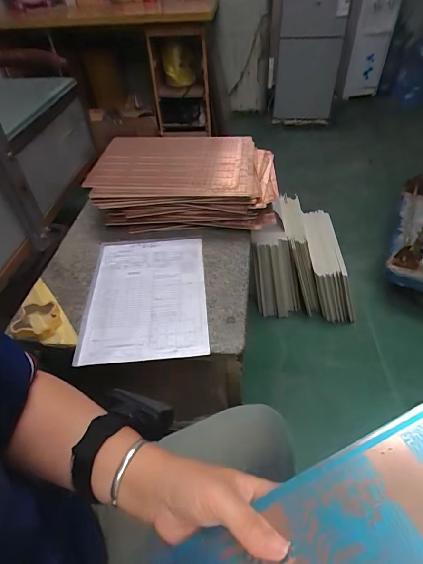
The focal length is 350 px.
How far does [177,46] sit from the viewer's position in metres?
1.814

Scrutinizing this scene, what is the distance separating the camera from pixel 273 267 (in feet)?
3.813

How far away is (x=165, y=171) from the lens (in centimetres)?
79.5

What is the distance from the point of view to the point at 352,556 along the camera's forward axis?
0.213 m

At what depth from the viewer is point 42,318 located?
63.5cm

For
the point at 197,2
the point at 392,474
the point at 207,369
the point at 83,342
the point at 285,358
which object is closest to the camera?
the point at 392,474

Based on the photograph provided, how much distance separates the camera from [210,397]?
0.909 meters

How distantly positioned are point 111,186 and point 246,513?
657mm

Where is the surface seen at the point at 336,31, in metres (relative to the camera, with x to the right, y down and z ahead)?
(0.712, -1.424, 2.004)

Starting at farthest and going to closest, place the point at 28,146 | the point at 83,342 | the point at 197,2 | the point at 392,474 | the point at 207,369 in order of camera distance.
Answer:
the point at 197,2, the point at 207,369, the point at 28,146, the point at 83,342, the point at 392,474

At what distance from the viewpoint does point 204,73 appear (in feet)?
6.481

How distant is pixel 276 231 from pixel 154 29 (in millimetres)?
1312

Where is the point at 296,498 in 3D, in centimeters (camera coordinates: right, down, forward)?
(5.9, 15.0, 24.5)

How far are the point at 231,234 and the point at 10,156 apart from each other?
0.433 m

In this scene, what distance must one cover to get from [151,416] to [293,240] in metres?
0.807

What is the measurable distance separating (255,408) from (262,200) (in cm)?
41.9

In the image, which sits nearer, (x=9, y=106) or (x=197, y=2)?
(x=9, y=106)

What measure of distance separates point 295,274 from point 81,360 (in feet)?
2.606

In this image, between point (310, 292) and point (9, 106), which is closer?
point (9, 106)

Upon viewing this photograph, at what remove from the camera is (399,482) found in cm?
22.8

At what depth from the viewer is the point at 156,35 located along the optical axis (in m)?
1.756

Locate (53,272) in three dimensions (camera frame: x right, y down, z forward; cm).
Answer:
(-32.7, -2.1, 73.2)

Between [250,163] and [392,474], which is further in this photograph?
[250,163]
